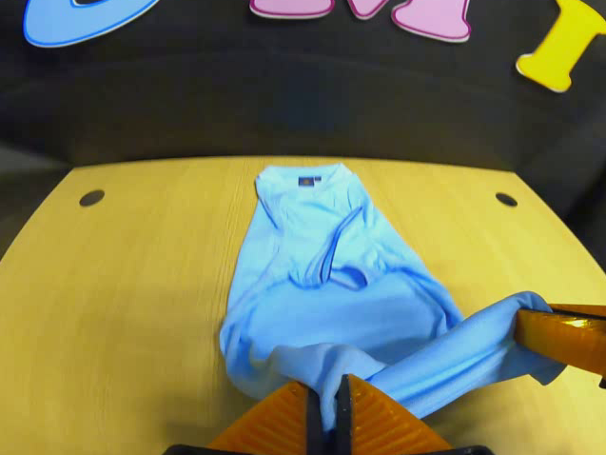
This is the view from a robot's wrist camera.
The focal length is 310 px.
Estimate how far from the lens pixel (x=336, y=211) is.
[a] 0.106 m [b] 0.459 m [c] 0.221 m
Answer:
b
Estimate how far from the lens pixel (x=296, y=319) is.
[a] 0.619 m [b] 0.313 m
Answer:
b
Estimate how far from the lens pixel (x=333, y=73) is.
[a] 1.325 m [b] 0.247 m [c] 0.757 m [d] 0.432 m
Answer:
d
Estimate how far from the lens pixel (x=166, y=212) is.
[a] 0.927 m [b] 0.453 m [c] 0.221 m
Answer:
b
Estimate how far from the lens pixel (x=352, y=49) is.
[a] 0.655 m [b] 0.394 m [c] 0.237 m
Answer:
b
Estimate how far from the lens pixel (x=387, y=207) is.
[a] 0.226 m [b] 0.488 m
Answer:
b
